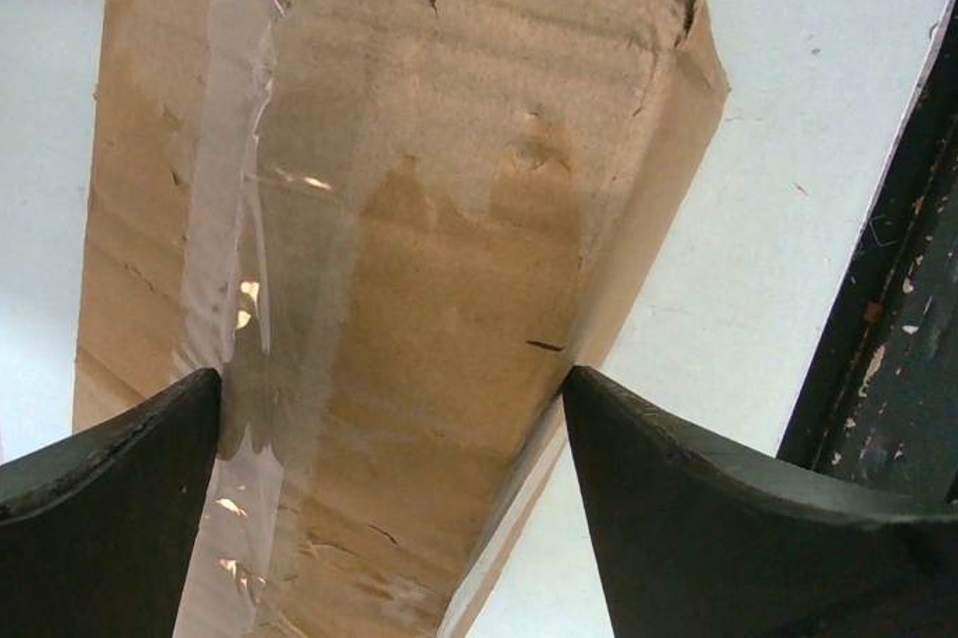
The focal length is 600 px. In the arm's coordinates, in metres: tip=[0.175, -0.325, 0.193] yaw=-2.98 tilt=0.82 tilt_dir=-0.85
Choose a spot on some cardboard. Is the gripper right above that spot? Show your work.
Cardboard: at (398, 146)
Where the gripper would land: (395, 377)
Offset right in the image ≈ 0.016 m
Offset up in the image ≈ 0.054 m
Image right, in the arm's axes = (cos(yaw), sin(yaw)) = (cos(-2.98), sin(-2.98)) = (-0.987, -0.161)
Image up, in the arm's axes = (-sin(yaw), cos(yaw)) = (0.161, -0.987)
Move = offset right · image right + offset up · image up = 0.016 · (-0.987, -0.161) + 0.054 · (0.161, -0.987) = (-0.007, -0.056) m
New position = tip + move = (0.175, -0.325) + (-0.007, -0.056) = (0.168, -0.381) m
Length of the move = √((-0.007)² + (-0.056)²) = 0.056 m
Lined up (within 0.02 m)? 0.056 ≥ 0.02, so no
